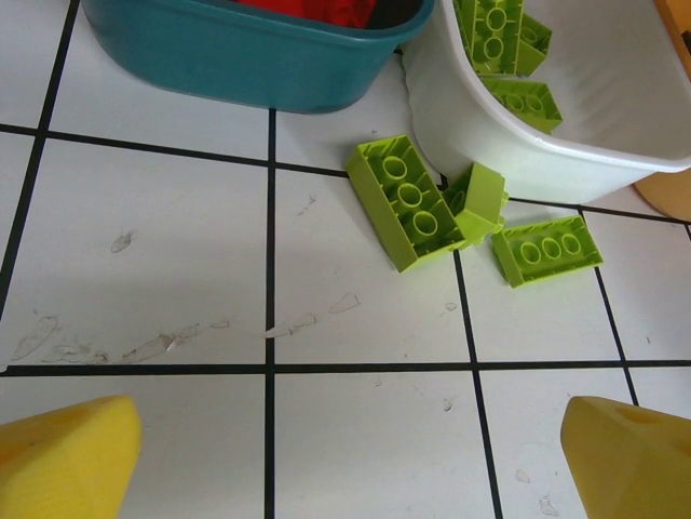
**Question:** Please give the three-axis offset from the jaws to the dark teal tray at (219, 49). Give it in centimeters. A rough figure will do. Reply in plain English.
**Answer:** The hand-frame displacement from the fingertips to the dark teal tray is 5 cm left, 7 cm up and 13 cm forward.

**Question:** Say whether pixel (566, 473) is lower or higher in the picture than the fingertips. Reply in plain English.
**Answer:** In the picture, pixel (566, 473) appears lower than the fingertips.

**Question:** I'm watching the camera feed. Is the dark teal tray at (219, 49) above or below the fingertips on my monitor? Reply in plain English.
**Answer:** The dark teal tray at (219, 49) appears above the fingertips in the picture.

